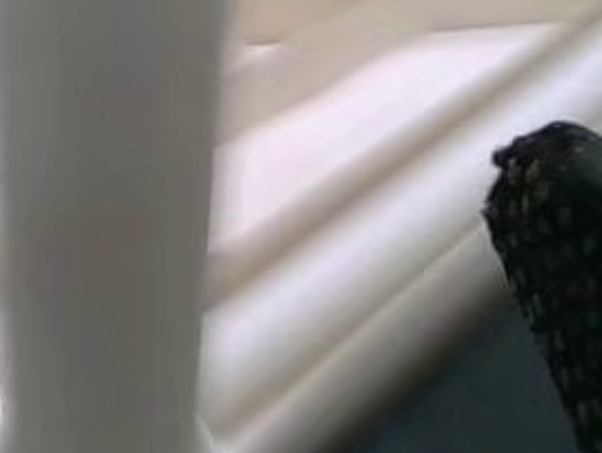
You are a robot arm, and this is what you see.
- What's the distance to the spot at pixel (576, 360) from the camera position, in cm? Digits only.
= 8.7
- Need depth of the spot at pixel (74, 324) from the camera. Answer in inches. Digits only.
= 4.9
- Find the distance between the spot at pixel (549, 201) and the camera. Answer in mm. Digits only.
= 92
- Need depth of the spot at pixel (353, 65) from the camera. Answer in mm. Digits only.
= 352
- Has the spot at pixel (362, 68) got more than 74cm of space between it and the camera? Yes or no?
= No
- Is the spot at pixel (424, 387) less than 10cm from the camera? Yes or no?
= No
